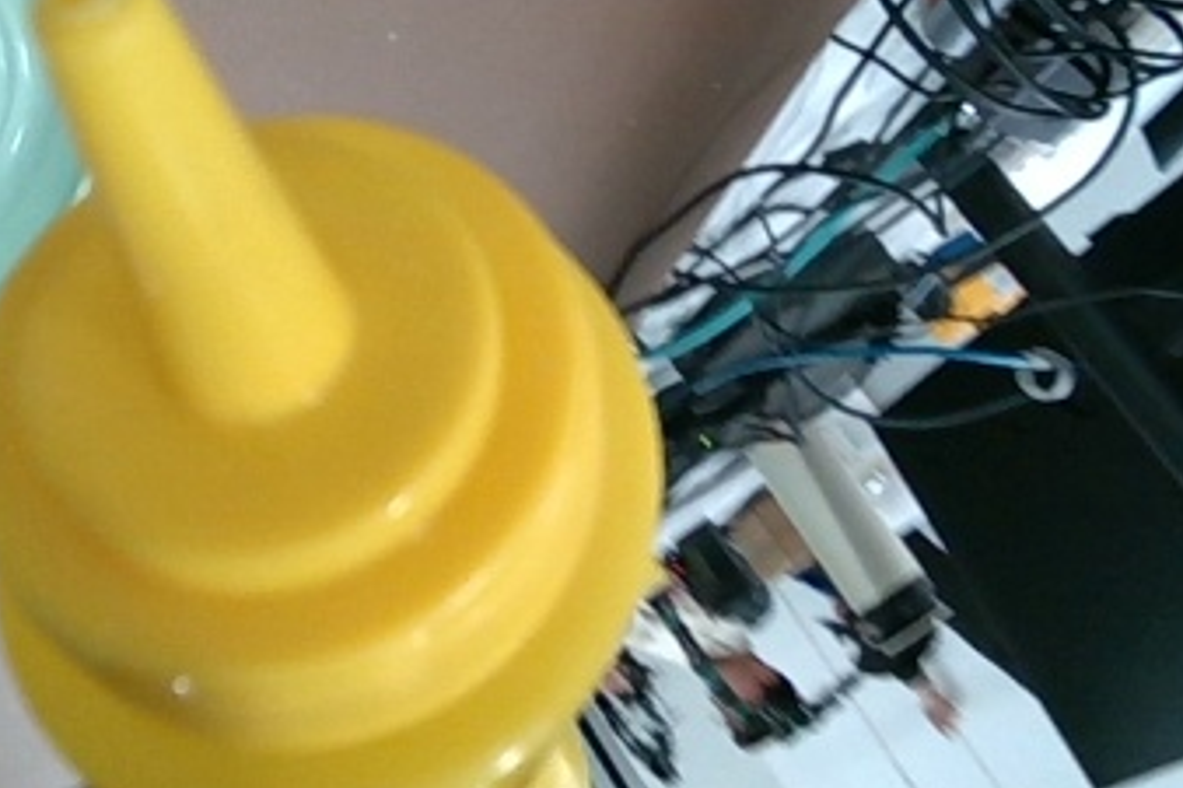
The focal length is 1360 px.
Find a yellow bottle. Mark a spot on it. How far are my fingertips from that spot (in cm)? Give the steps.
Where the fingertips would meet: at (444, 744), depth ≈ 16.4 cm
Yellow bottle: at (309, 436), depth ≈ 8.4 cm
Ahead = object depth − fingertip depth = 8.4 − 16.4 = -8.0 cm
Right of the fingertips ≈ -0.3 cm
Down from the fingertips ≈ -4.8 cm
Total distance = √(ahead² + right² + down²) = √((-8.0)² + (-0.3)² + (-4.8)²) = 9.3 cm
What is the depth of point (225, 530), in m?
0.081
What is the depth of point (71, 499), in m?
0.084
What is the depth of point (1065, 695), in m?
0.919
